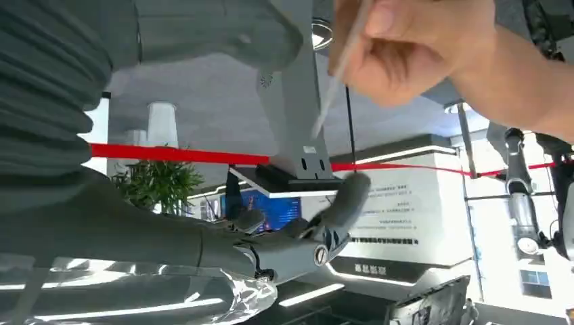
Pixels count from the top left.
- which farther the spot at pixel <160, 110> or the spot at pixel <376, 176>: The spot at pixel <376, 176>.
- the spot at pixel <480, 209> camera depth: 5.8 m.
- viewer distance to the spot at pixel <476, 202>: 5.8 m.
